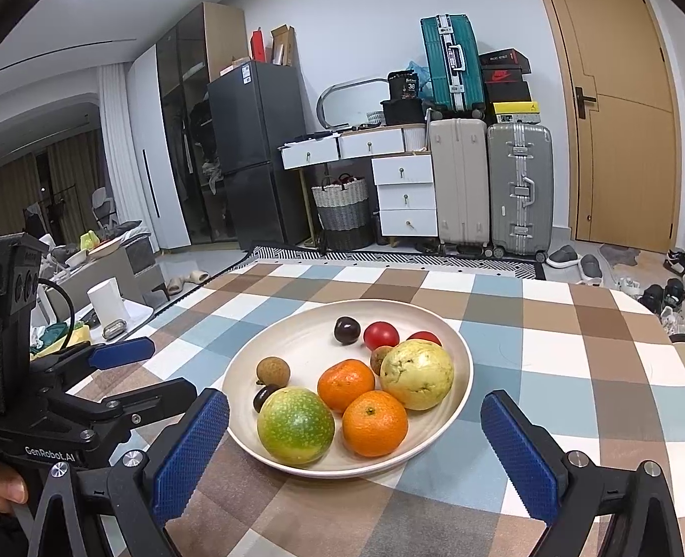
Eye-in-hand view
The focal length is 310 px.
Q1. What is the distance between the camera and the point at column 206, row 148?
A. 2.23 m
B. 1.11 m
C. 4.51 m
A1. A

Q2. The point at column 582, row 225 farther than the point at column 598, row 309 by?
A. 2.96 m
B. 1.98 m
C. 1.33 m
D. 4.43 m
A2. C

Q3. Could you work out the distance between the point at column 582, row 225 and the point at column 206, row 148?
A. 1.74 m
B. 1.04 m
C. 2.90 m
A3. C

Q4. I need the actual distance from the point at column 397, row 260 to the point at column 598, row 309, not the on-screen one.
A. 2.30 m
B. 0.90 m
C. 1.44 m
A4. C

